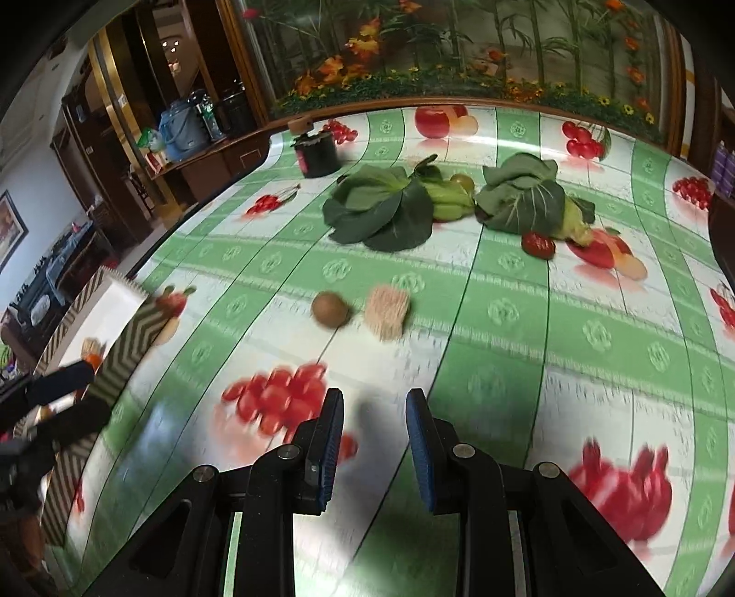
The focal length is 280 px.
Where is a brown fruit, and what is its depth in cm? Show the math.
Pixel: (330, 309)
Endpoints: (316, 296), (343, 324)
Size in the image = sqrt((343 - 316)^2 + (324 - 296)^2) = 39 px
Actual size ≈ 2.5 cm
Depth = focal length * actual size / size in the image = 280 * 2.5 / 39 = 17.9 cm
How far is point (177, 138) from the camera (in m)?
0.990
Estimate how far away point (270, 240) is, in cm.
27.0
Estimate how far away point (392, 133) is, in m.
0.354
